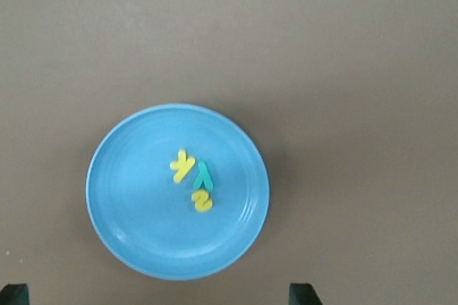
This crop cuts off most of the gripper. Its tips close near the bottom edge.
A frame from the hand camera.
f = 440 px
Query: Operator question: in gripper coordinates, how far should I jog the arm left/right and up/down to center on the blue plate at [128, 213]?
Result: 5.7 cm left; 6.4 cm down
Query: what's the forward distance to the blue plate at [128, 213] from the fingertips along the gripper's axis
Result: Approx. 32.6 cm
